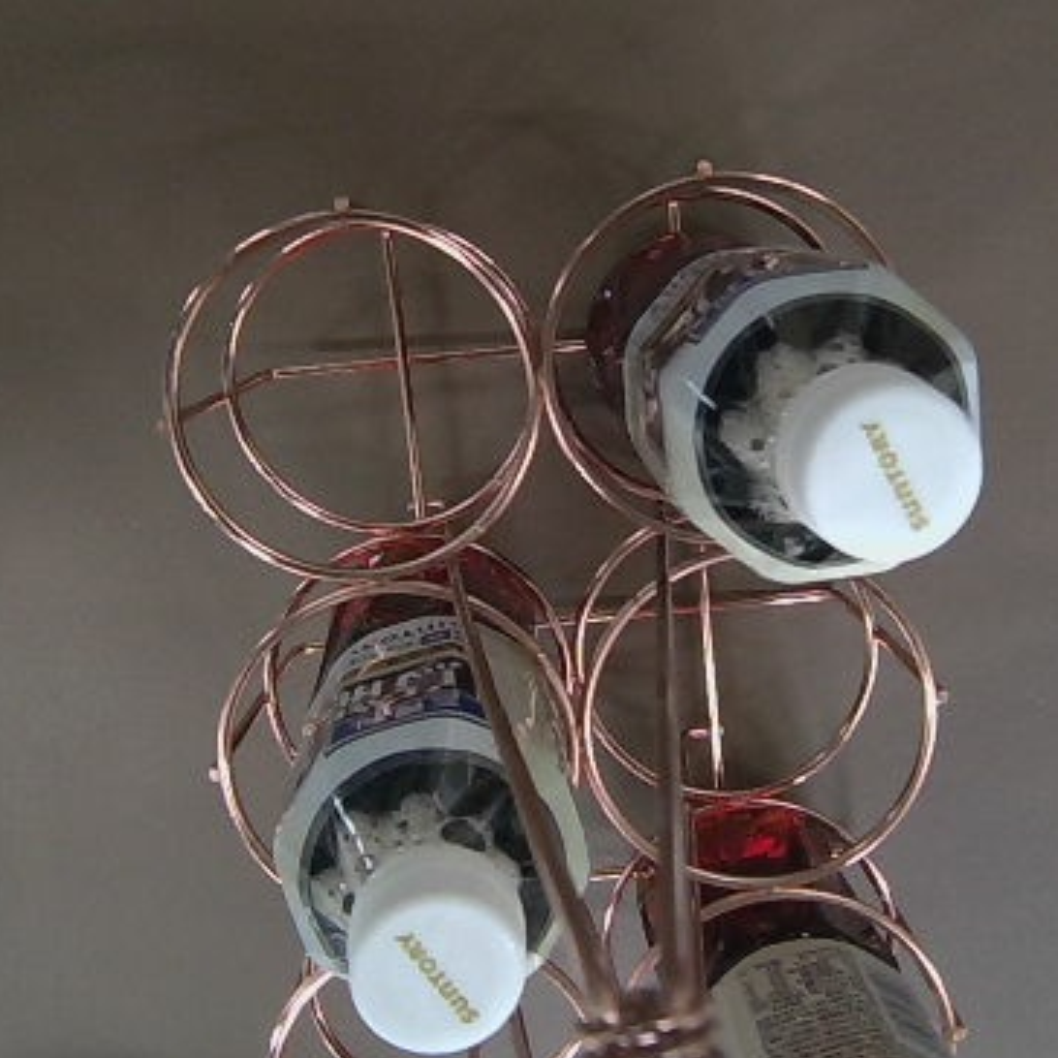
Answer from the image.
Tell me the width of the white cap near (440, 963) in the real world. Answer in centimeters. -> 3.1
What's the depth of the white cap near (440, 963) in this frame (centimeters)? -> 23.7
